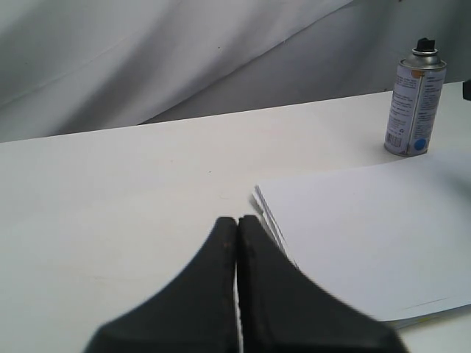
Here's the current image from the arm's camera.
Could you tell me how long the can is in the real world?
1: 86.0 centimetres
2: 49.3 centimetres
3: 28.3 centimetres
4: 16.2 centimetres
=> 4
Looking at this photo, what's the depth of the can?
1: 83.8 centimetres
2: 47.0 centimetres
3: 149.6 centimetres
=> 2
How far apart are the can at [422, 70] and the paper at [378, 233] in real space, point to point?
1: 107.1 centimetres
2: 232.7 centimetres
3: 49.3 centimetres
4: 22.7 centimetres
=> 4
